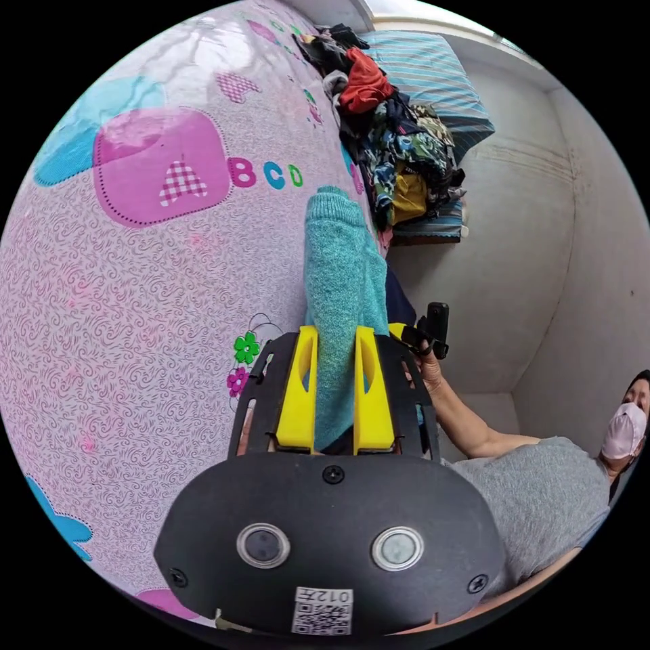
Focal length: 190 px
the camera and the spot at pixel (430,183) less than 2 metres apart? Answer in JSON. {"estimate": true}
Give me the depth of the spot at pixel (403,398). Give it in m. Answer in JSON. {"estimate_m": 0.076}
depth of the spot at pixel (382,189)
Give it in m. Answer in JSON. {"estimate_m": 0.650}
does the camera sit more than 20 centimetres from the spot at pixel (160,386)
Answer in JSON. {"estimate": false}
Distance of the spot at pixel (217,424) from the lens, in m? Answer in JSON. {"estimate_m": 0.120}
